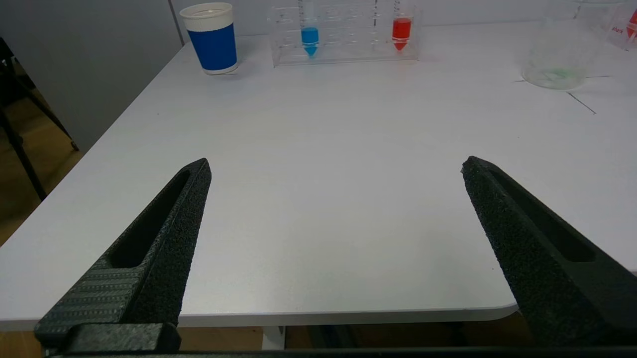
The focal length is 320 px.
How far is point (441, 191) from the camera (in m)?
0.30
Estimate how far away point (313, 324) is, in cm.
23.2
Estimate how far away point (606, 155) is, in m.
0.32
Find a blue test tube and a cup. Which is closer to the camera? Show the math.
Blue test tube: pixel (310, 26), depth ~ 56.2 cm
Cup: pixel (209, 21), depth ~ 46.8 cm
Depths: 46.8 < 56.2
Answer: cup
